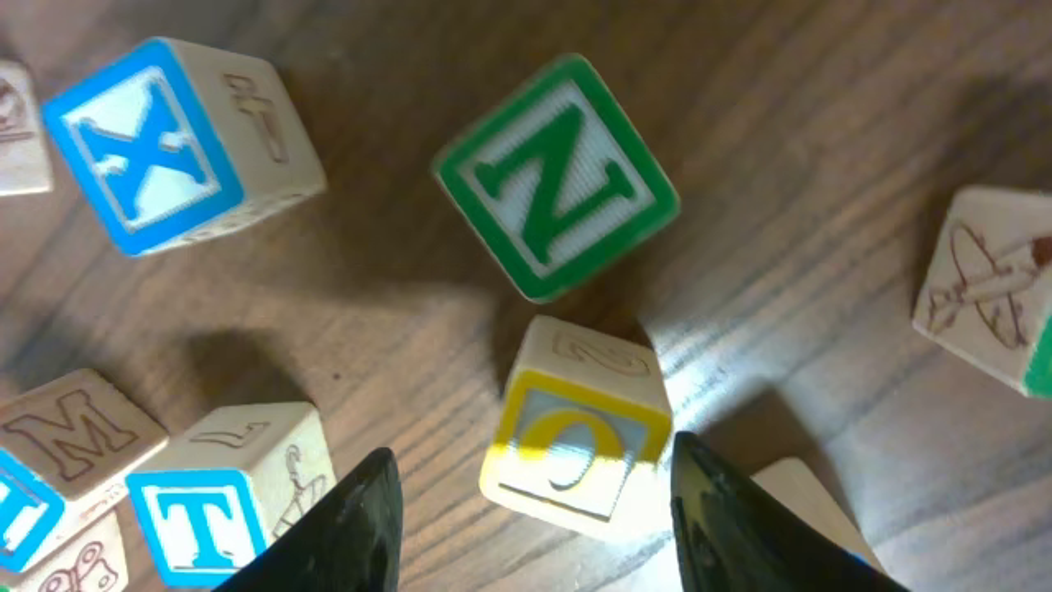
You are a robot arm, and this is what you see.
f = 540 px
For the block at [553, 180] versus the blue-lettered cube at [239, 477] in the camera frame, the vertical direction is up.
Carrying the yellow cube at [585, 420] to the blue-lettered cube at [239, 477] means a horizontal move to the left in the frame.
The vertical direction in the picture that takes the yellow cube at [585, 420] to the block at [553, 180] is up.
